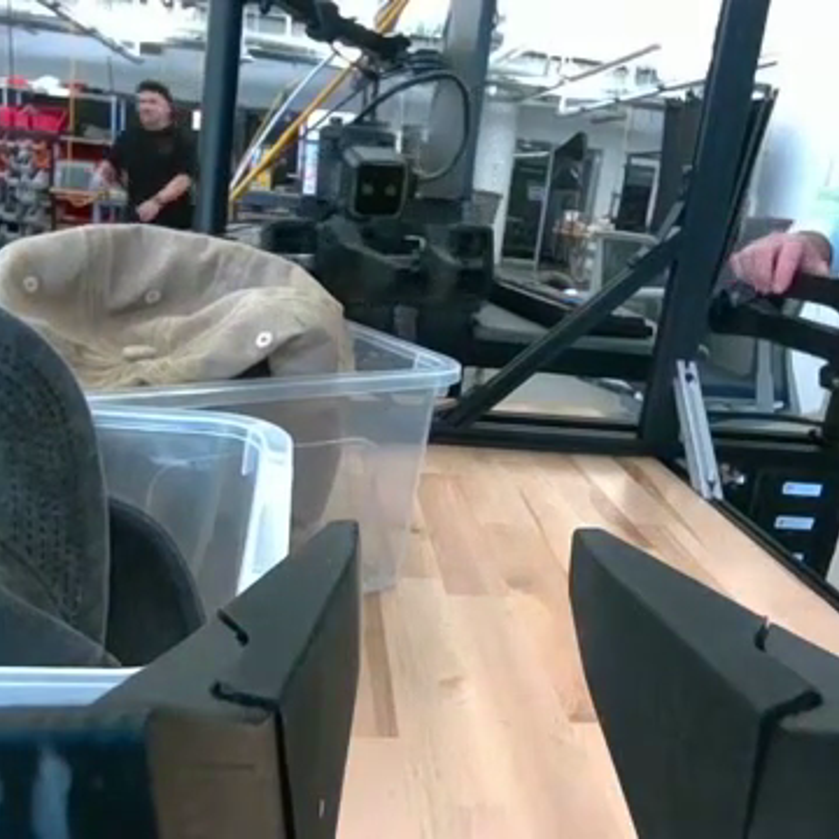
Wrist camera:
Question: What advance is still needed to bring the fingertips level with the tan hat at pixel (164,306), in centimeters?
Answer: Still 33.9 centimeters.

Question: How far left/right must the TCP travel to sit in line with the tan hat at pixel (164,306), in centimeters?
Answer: That's 15.3 centimeters left.

